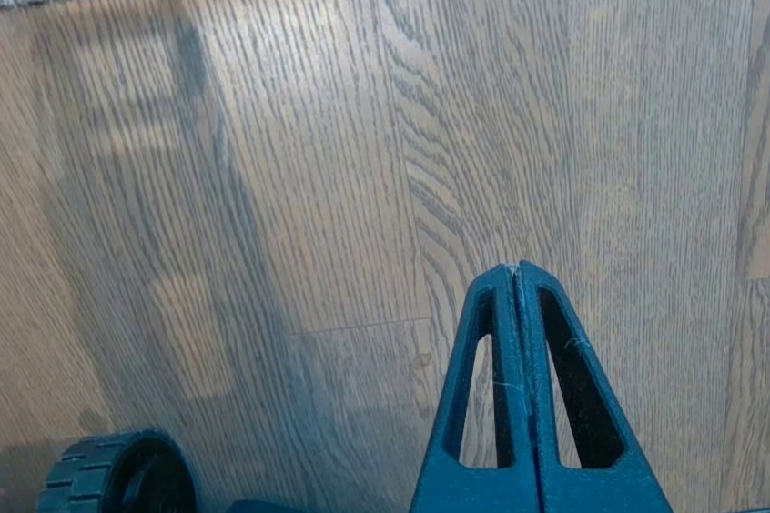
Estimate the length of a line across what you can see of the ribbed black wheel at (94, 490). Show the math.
Physical size: about 12.1 cm
Edge pixels: (40, 493), (192, 486)
Size in pixels = sqrt((192 - 40)^2 + (493 - 486)^2) = 152 px
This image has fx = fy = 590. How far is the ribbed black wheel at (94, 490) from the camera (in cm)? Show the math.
Depth = focal length * physical size / size in pixels = 590 * 12.1 / 152 = 47.0 cm
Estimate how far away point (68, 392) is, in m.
0.53
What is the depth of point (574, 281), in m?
0.48
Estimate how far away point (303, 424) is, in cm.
54.4
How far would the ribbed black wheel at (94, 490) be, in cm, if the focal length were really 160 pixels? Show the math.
Depth = focal length * physical size / size in pixels = 160 * 12.1 / 152 = 12.7 cm
